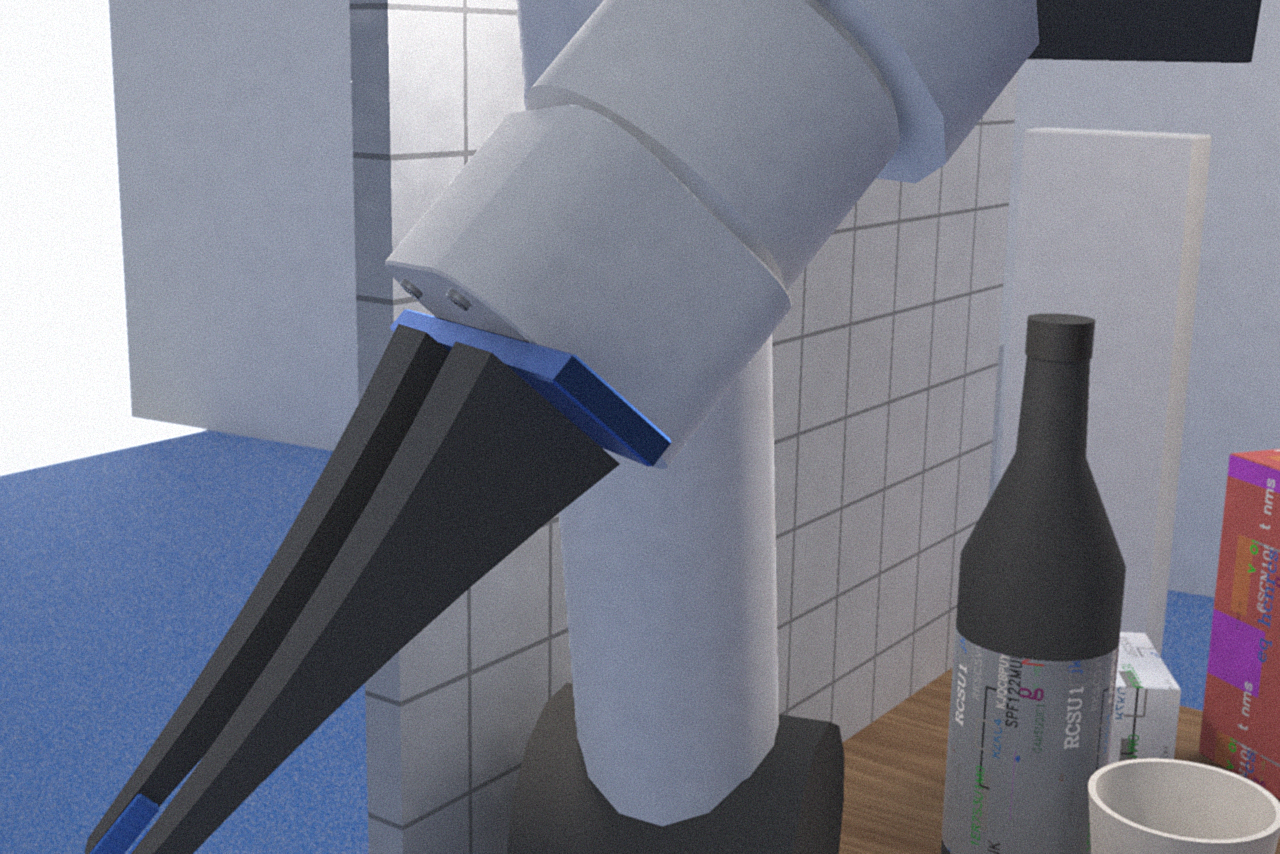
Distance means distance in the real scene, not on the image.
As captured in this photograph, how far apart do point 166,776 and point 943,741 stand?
29.85 inches

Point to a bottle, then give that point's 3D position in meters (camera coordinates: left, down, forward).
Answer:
[1036, 625], at (-0.179, 0.090, 0.724)

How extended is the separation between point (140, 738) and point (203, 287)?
2.66 metres

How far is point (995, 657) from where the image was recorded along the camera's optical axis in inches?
28.99

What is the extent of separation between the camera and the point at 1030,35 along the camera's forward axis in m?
0.32

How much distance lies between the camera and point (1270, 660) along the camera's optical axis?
927mm

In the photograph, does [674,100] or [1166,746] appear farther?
[1166,746]

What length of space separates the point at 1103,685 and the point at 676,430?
50.3 cm

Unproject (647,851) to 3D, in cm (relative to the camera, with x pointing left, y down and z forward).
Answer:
(-0.3, 16.8, 63.5)

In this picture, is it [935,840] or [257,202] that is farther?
[257,202]

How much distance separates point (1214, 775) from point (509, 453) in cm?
55.0

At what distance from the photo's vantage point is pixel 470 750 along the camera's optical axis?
0.69 m

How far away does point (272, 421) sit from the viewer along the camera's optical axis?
543.3 centimetres

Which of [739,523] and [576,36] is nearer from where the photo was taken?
[576,36]

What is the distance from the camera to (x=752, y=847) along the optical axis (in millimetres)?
622

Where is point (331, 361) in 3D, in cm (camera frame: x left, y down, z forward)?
(101.3, -21.5, 525.8)

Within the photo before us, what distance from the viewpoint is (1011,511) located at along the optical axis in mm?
733

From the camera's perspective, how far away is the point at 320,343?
5.27 m
